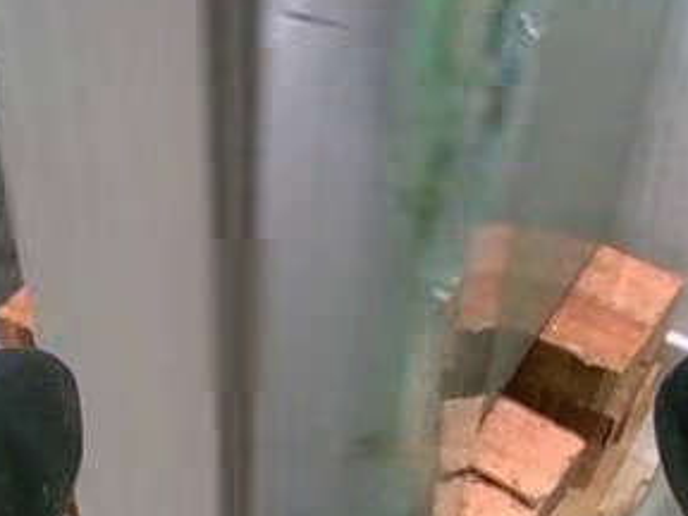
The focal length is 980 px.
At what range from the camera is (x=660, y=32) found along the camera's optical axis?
915 millimetres

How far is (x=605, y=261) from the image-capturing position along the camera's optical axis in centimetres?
103.4

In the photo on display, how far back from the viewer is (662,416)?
0.104 metres

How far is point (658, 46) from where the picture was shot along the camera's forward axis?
943 mm

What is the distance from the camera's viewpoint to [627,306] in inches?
38.90

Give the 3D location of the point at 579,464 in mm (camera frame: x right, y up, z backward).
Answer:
(228, -201, -931)

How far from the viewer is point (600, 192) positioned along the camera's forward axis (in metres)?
0.918

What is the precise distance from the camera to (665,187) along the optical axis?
1038 mm

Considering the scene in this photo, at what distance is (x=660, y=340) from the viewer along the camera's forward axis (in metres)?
1.032

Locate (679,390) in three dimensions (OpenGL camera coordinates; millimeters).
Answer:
(35, -14, -101)

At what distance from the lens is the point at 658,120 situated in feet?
3.307

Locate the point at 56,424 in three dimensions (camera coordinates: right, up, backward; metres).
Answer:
(-0.028, -0.016, -0.093)
